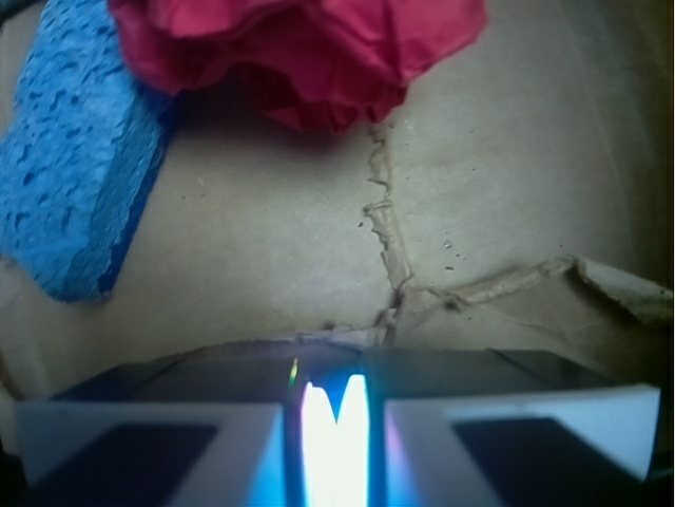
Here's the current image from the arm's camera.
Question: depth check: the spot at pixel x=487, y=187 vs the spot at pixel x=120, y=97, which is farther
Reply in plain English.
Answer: It would be the spot at pixel x=487, y=187.

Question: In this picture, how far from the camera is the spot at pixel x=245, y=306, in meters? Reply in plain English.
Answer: It's about 0.087 m away.

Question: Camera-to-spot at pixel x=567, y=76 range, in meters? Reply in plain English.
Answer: It's roughly 0.089 m from the lens.

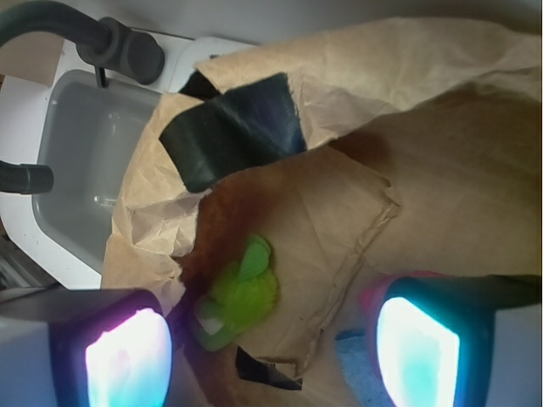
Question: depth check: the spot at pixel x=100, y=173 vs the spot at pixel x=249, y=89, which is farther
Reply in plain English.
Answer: It would be the spot at pixel x=100, y=173.

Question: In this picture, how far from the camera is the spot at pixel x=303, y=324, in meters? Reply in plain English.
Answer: It's about 0.175 m away.

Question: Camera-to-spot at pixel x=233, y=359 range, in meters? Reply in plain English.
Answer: It's roughly 0.190 m from the lens.

